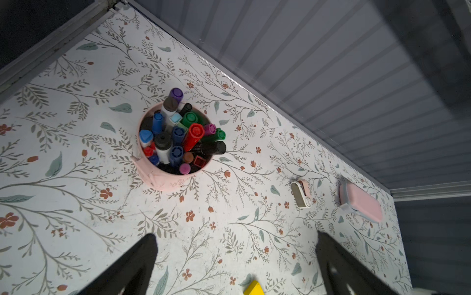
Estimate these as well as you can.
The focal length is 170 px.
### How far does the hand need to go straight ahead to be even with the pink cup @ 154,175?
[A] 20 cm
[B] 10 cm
[B]

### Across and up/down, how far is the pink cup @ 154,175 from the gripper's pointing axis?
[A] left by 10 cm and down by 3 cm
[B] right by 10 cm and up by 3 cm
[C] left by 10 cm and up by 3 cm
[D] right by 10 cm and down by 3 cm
[A]

